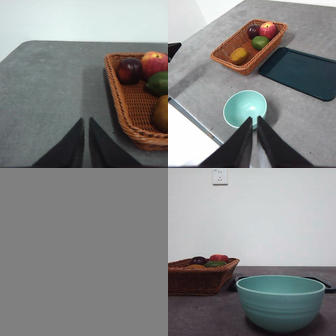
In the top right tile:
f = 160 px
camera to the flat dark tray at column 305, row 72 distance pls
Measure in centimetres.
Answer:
53.6 cm
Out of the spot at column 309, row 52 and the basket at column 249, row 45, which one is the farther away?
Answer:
the basket at column 249, row 45
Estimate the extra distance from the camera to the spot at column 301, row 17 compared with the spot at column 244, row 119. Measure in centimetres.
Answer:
30.0 cm
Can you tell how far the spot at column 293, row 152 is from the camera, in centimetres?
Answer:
7.6 cm
